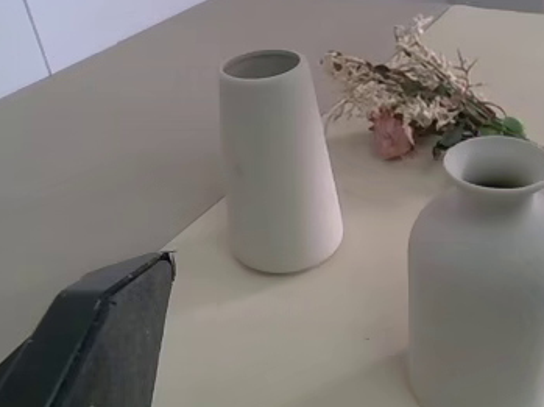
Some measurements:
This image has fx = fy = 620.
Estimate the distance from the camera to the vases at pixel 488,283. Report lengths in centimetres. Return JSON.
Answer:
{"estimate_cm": 25.6}
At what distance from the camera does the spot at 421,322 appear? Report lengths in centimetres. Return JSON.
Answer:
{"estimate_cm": 28.7}
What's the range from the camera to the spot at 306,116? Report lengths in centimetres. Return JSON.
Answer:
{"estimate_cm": 39.5}
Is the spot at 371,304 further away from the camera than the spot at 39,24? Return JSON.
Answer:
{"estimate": false}
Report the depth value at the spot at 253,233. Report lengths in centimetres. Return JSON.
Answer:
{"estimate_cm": 42.0}
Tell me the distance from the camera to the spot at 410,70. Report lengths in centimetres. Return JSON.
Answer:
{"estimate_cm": 54.4}
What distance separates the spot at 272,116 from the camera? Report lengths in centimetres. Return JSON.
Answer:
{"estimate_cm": 37.9}
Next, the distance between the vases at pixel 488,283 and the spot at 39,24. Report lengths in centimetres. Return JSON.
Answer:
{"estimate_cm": 74.6}
